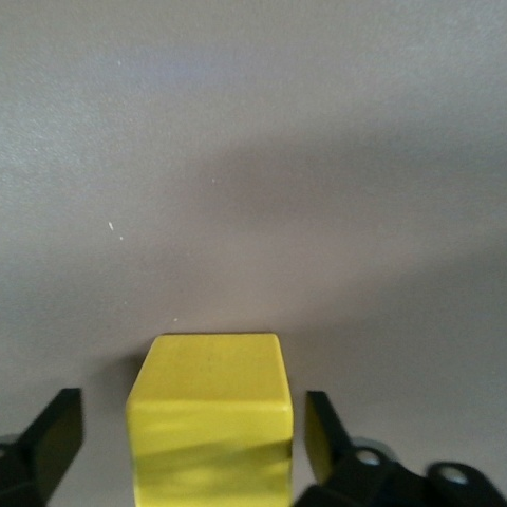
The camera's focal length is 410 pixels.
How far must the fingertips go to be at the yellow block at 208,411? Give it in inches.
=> About 1.7 inches from the yellow block at 208,411.
